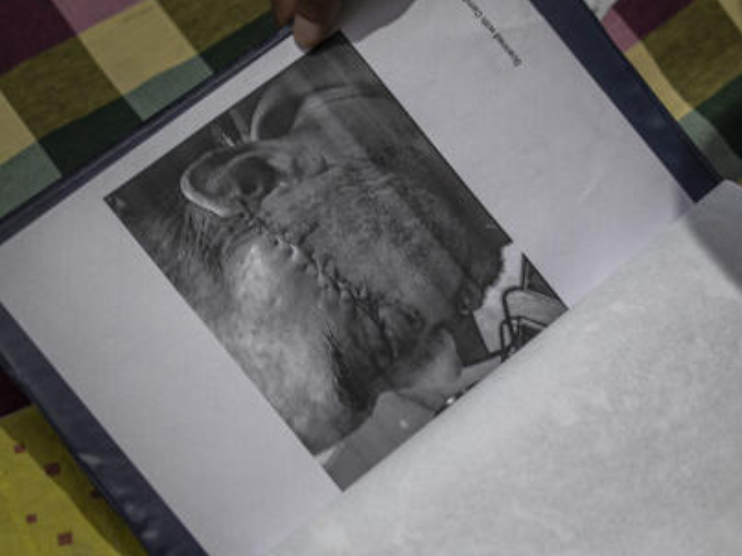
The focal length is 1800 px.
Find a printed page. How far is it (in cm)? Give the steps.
Pixel: (337, 245)
Edges: (100, 417), (580, 69)
Apparent size = sqrt((580 - 100)^2 + (417 - 69)^2) = 593 px
Physical size: about 28.9 cm
Distance from the camera = focal length * physical size / apparent size = 1800 * 28.9 / 593 = 87.7 cm
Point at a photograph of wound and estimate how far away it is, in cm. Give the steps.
Pixel: (336, 258)
Edges: (210, 122), (461, 391)
Apparent size = sqrt((461 - 210)^2 + (391 - 122)^2) = 368 px
Physical size: about 17.9 cm
Distance from the camera = focal length * physical size / apparent size = 1800 * 17.9 / 368 = 87.6 cm
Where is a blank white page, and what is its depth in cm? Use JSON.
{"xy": [619, 501], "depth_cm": 81.5}
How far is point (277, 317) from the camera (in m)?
0.864
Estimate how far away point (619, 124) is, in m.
0.899
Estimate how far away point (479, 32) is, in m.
0.900
